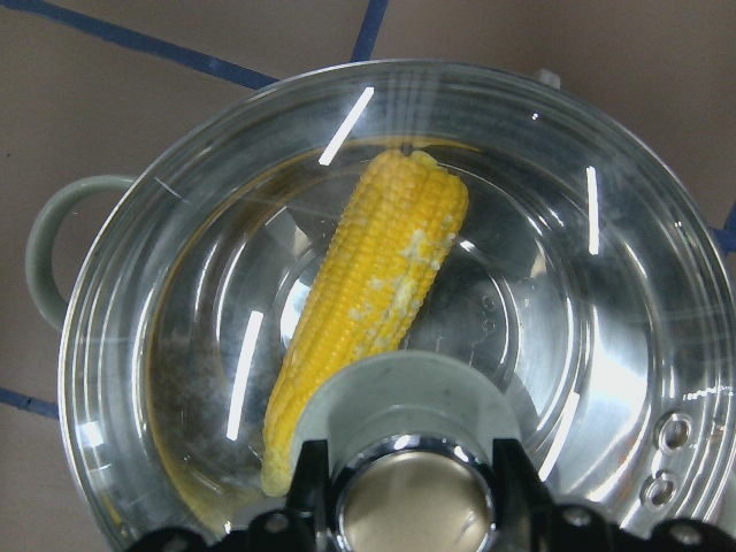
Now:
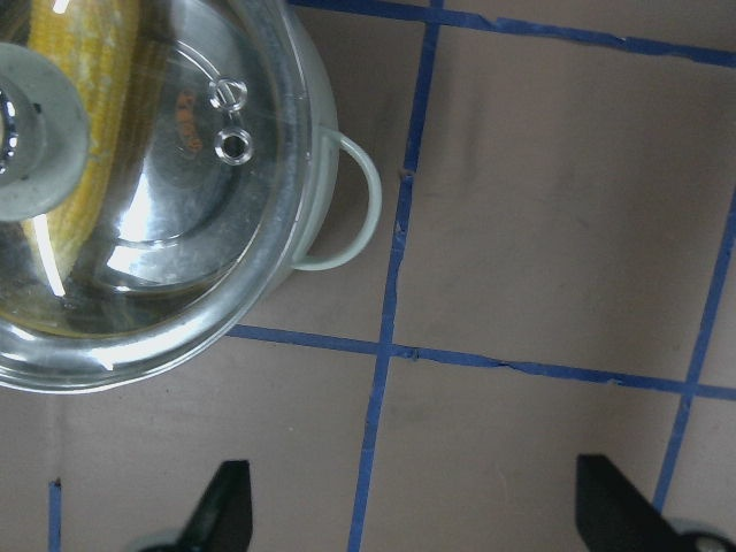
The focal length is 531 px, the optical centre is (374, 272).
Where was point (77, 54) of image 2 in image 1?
[401, 279]
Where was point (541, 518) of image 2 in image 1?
out of view
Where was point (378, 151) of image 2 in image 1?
hidden
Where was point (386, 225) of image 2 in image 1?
hidden
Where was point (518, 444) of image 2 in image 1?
out of view
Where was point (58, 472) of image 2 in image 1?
out of view
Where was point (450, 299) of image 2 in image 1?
hidden
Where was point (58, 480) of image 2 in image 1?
out of view
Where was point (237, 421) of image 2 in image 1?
out of view
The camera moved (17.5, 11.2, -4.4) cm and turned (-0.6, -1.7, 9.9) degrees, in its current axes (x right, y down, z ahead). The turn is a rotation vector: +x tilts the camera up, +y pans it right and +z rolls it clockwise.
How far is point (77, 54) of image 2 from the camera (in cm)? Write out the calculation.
Same point in image 1: (401, 279)
Lens distortion: small
With the camera's turn undone = (401, 279) rotated by (0.6, 1.7, -9.9) degrees = (417, 267)
Parallax in x = 417 - 77 = 340 px
Pixels from centre = 417 - 374 = 43 px
Depth = (focal length * move right - pixels from centre * move ahead) / parallax = (531 * 17.5 - 43 * (-4.4)) / 340 = (9292.5 - (-189.2)) / 340 = 9481.7 / 340 = 27.9 cm
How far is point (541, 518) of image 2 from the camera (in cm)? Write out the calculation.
Same point in image 1: out of view, so can't triangulate
Depth ≈ 43.1 cm
